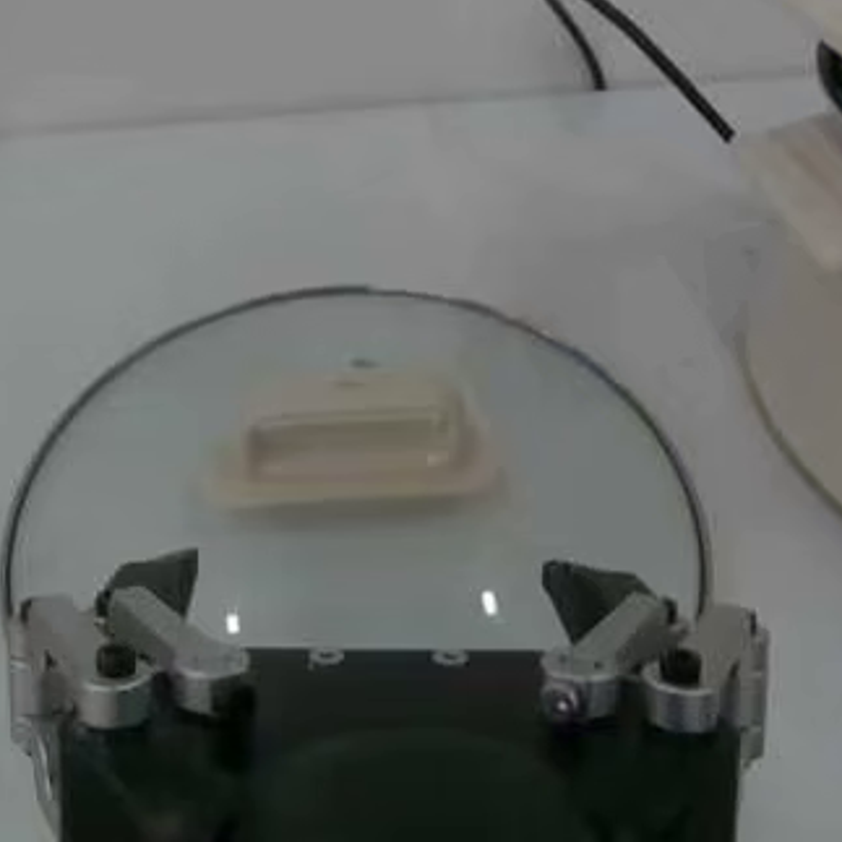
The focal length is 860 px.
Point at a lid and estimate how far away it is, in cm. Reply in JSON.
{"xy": [361, 441], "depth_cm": 32.9}
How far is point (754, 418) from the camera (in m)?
0.389
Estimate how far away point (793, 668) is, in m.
0.304
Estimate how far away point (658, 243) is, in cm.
48.4
